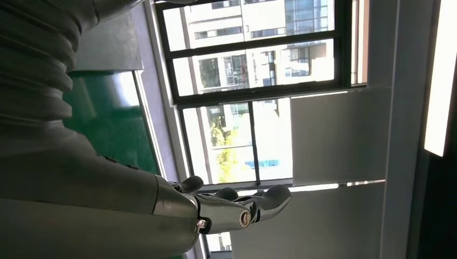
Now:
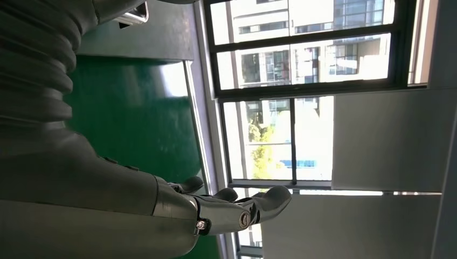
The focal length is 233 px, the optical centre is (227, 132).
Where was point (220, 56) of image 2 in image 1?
[176, 63]
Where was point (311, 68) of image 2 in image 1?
[268, 71]
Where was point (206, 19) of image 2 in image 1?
[160, 25]
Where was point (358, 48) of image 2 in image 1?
[309, 51]
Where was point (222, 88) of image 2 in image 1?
[180, 94]
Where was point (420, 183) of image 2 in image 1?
[367, 172]
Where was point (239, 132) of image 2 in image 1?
[201, 137]
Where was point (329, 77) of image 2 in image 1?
[285, 79]
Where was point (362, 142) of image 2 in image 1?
[316, 140]
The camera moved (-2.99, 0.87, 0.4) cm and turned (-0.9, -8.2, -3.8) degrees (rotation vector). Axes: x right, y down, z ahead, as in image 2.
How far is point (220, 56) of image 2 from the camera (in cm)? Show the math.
In image 1: (176, 63)
Lens distortion: small
Corrected for the turn = (176, 63) rotated by (0.9, 8.2, 3.8) degrees = (215, 58)
Disparity in x = 215 - 220 = -5 px, too small to triangulate
Depth by eye: about 138.8 cm
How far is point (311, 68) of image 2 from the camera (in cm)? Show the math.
In image 1: (268, 71)
Lens distortion: small
Corrected for the turn = (268, 71) rotated by (0.9, 8.2, 3.8) degrees = (308, 69)
Disparity in x = 308 - 311 = -3 px, too small to triangulate
Depth by eye: about 129.7 cm
